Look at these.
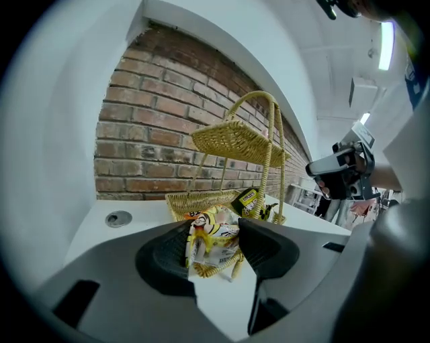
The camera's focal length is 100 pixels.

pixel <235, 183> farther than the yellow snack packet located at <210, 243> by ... 20.7 inches
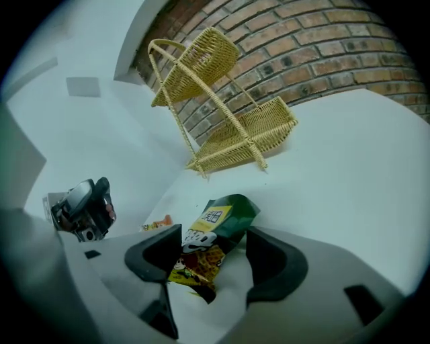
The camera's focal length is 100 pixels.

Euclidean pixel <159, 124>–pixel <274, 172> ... 22.8 inches
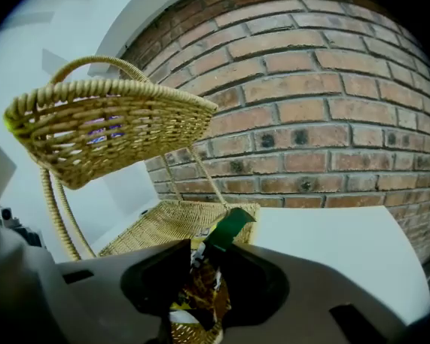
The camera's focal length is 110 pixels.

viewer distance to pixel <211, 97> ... 10.9 inches
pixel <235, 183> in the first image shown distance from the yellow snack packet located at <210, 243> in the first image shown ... 21.3 inches
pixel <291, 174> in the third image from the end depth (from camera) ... 55.0 inches
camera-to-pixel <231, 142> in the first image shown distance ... 5.1 inches
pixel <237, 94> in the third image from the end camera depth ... 18.4 inches
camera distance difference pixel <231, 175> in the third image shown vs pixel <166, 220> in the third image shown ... 2.9 inches
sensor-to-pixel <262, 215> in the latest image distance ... 9.5 inches
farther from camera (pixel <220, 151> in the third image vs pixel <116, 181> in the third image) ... pixel <116, 181> in the third image
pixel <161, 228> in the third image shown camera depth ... 9.2 inches
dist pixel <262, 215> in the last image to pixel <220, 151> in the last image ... 7.8 inches
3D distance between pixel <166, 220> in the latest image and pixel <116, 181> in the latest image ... 12.3 inches
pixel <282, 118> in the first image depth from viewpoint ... 32.3 inches
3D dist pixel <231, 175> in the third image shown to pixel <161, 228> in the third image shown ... 9.2 inches
